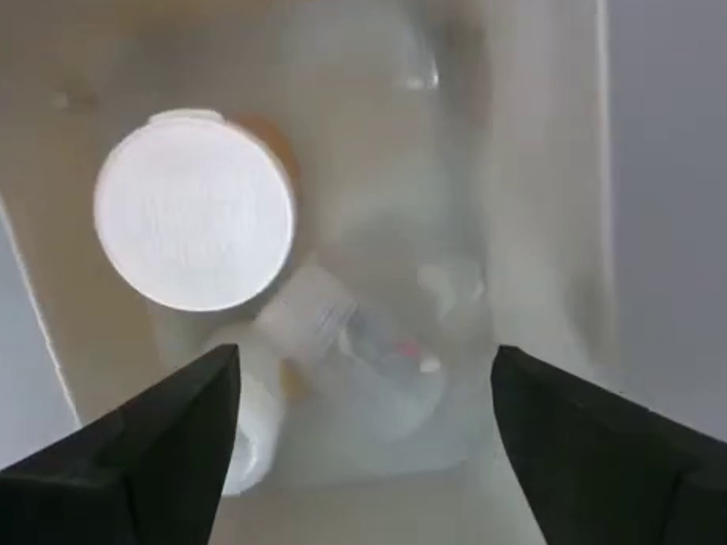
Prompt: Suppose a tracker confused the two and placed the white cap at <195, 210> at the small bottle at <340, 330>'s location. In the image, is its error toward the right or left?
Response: right

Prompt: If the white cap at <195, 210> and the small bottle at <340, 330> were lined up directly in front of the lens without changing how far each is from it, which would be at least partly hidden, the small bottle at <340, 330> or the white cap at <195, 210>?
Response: the small bottle

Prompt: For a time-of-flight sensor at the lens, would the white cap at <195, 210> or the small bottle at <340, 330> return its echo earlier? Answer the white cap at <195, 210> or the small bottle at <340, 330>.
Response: the white cap

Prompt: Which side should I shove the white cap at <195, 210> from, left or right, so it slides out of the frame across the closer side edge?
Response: right

